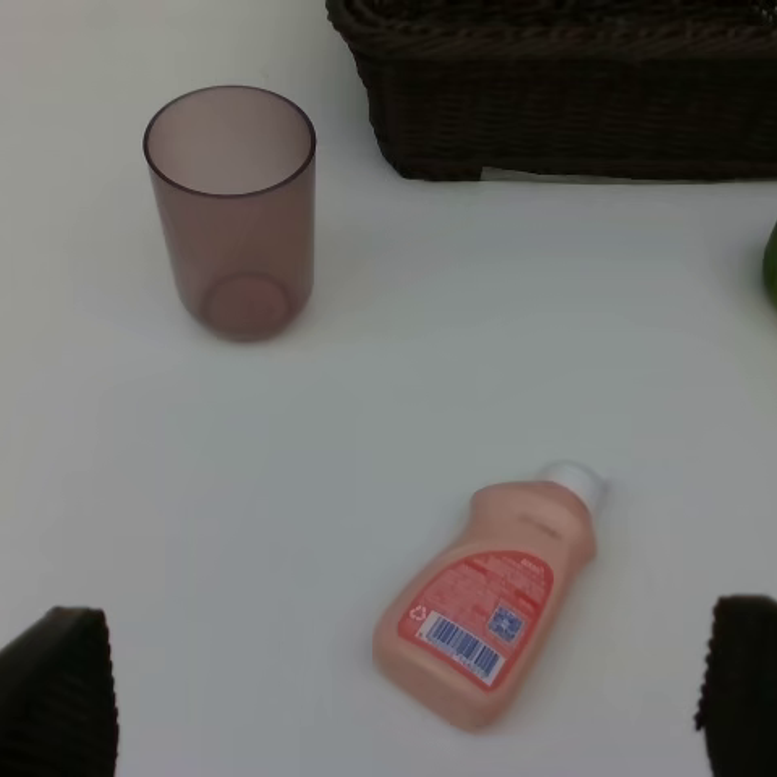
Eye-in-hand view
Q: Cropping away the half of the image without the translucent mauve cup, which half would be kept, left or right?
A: left
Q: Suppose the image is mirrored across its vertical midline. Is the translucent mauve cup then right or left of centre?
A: right
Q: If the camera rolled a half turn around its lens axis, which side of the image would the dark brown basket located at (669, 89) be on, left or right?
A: left
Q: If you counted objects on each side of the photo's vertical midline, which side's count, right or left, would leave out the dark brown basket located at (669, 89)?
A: left
